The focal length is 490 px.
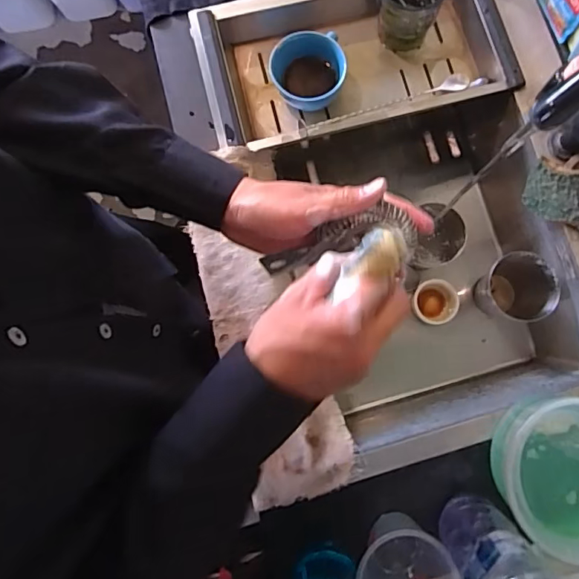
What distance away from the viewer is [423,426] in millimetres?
574

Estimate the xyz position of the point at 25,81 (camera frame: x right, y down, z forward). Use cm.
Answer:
(-18.5, -15.0, 35.8)

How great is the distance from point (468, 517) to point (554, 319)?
13.52 inches

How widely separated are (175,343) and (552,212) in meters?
0.45

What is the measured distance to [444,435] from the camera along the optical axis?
534 mm

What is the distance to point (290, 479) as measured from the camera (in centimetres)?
54.9

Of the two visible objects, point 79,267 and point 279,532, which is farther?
point 279,532

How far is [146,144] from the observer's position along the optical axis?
1.250ft

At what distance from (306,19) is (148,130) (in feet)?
1.21

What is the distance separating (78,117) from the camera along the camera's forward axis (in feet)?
1.21

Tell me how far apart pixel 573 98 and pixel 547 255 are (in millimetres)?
370

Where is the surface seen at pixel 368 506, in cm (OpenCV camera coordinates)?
(11.4, 29.4, 70.4)

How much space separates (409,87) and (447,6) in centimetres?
14.1

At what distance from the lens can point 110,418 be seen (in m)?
0.34

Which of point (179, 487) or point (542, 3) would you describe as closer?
point (179, 487)

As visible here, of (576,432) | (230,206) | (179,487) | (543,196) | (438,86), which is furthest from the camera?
(438,86)

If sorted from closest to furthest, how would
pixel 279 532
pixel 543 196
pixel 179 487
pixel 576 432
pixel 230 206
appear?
pixel 179 487 → pixel 230 206 → pixel 576 432 → pixel 543 196 → pixel 279 532

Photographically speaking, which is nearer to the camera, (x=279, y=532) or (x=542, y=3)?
(x=542, y=3)

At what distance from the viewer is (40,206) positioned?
36.4 cm

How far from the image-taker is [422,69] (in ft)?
2.04

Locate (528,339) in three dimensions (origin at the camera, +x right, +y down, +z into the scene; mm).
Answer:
(368, 76, 717)

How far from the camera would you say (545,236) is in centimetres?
58.1

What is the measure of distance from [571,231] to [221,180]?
16.33 inches
